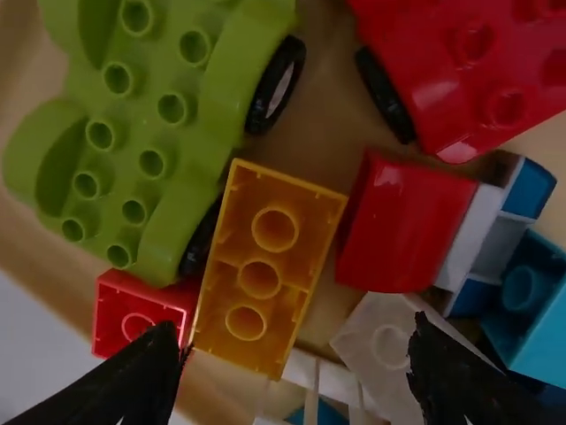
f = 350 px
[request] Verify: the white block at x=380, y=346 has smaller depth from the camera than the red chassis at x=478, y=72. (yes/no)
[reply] no
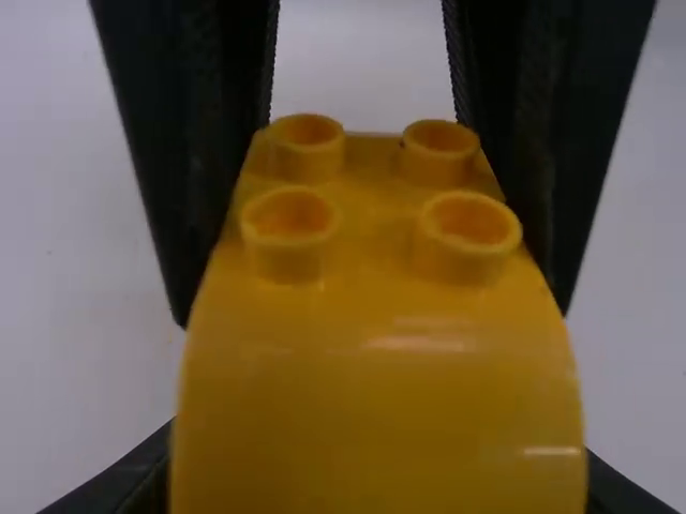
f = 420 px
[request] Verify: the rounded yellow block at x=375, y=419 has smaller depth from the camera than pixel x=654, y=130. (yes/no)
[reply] yes
